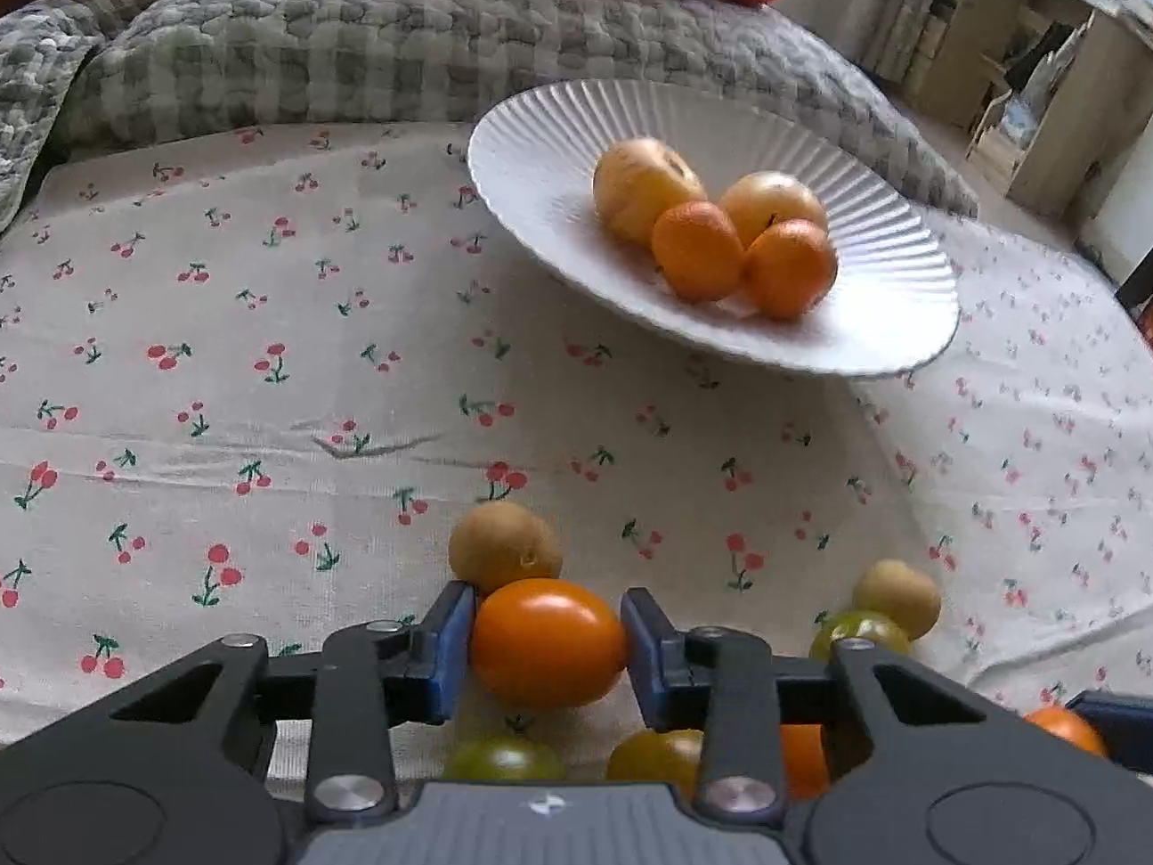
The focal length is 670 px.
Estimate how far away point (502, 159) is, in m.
0.246
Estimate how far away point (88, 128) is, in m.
0.268
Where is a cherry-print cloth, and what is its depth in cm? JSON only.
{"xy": [227, 387], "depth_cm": 20.4}
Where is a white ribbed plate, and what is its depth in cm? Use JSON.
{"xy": [889, 310], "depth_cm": 24.2}
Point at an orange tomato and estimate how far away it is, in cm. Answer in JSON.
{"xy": [548, 644], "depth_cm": 13.0}
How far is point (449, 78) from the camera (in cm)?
31.2
